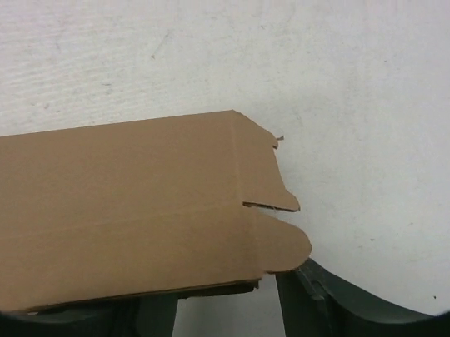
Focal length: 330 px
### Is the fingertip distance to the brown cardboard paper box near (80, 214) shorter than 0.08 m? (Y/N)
Y.

